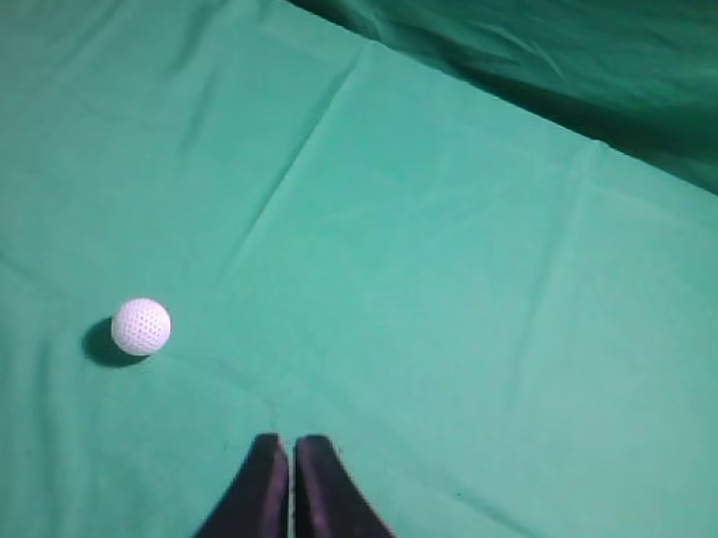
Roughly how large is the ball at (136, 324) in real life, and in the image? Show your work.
Actual size: about 3.9 cm
Opposite edges: (116, 314), (167, 340)
Size in the image = sqrt((167 - 116)^2 + (340 - 314)^2) = 57 px
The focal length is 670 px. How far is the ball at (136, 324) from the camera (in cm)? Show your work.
Depth = focal length * actual size / size in the image = 670 * 3.9 / 57 = 45.8 cm
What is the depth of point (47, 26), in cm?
63.2
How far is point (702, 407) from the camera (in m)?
0.503
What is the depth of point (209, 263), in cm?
52.7
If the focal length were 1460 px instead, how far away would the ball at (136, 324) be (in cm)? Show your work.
Depth = focal length * actual size / size in the image = 1460 * 3.9 / 57 = 99.9 cm
